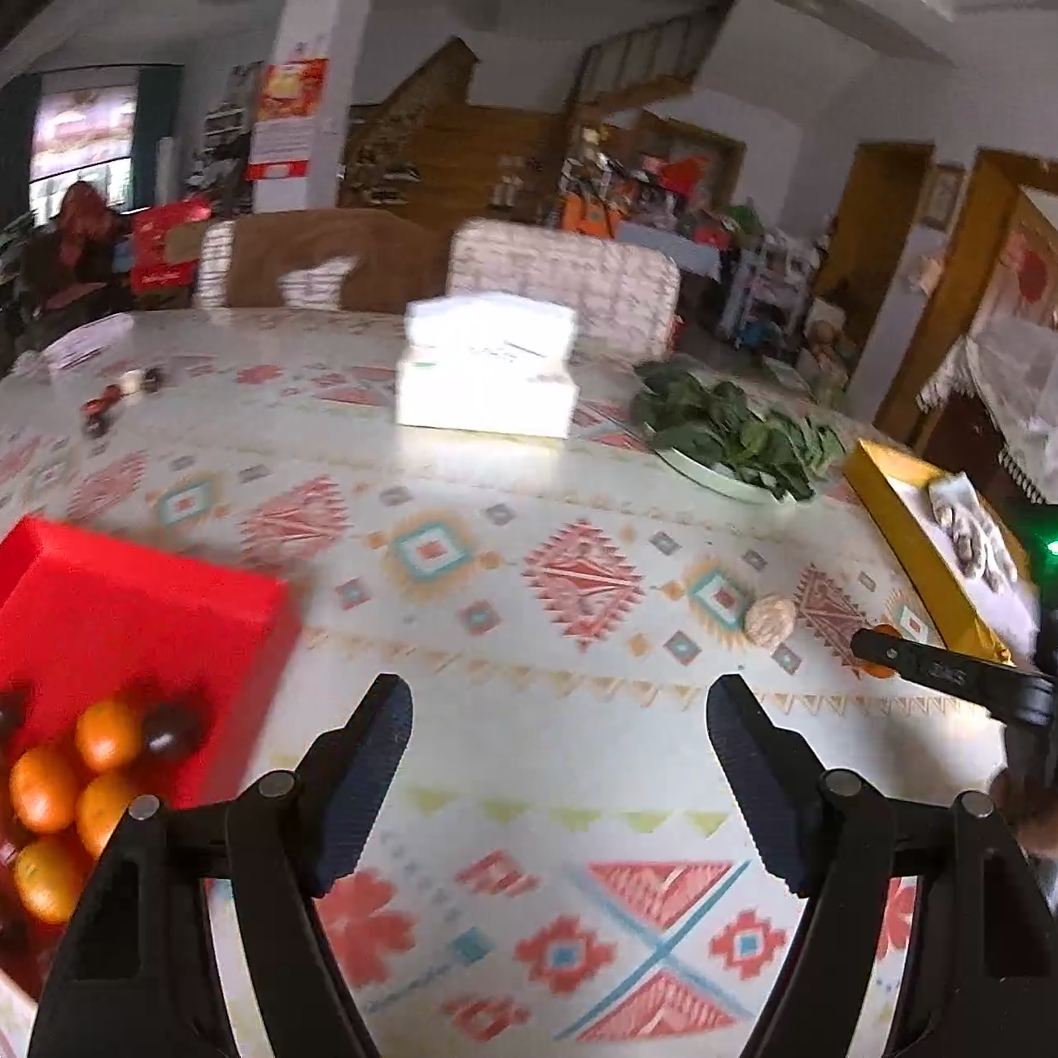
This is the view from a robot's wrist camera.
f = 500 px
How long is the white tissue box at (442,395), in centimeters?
Approximately 14.1 cm.
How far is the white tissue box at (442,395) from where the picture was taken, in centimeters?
Approximately 36.5 cm.
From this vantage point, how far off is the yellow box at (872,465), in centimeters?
Approximately 44.5 cm.
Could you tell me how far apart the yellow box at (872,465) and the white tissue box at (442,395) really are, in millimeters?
Approximately 424 mm.
